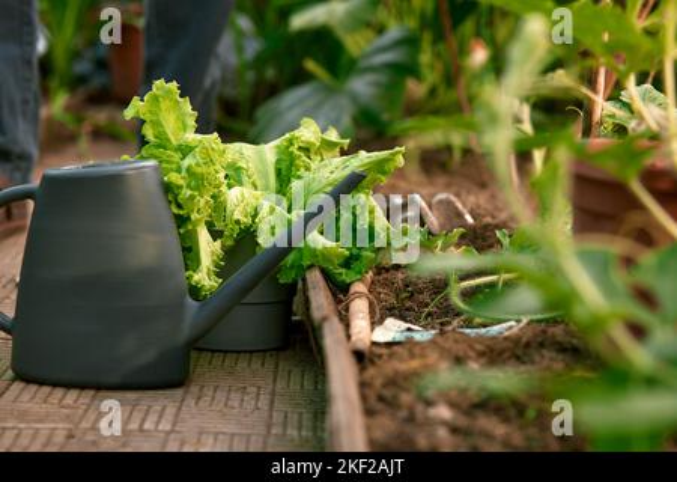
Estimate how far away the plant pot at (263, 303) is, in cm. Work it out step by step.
Edges: (248, 234), (248, 351)
Real size ≈ 9.4 cm
Apparent size = 351 - 234 = 117 px
Focal length ≈ 1680 px
Distance from the camera = focal length × real size / apparent size = 1680 × 9.4 / 117 = 135.0 cm
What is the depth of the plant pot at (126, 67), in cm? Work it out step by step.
Edges: (125, 23), (125, 102)
Real size ≈ 23.7 cm
Apparent size = 102 - 23 = 79 px
Distance from the camera = focal length × real size / apparent size = 1680 × 23.7 / 79 = 504.0 cm
